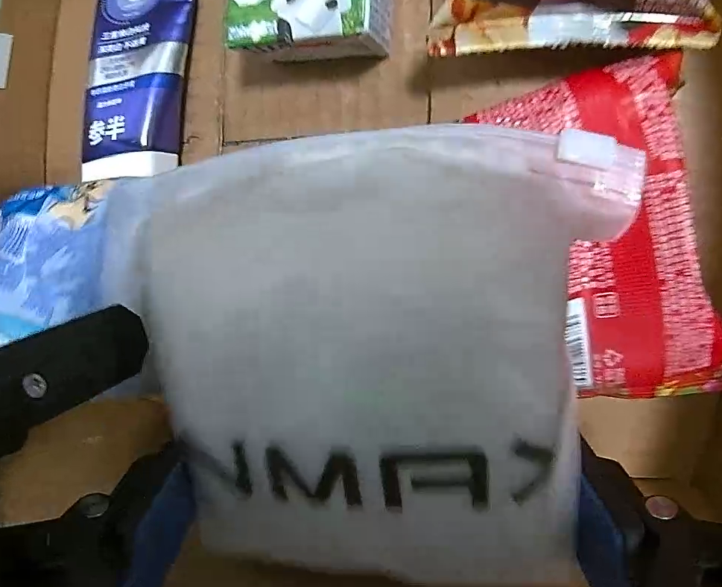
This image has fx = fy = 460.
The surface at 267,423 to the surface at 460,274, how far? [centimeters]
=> Roughly 4.6 cm.
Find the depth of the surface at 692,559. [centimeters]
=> Approximately 5.0 cm.
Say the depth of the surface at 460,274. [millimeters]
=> The depth is 78 mm.
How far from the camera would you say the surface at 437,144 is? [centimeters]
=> Looks like 7.9 cm.
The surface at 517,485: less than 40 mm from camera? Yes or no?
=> No
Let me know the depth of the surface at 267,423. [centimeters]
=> Depth: 8.6 cm.
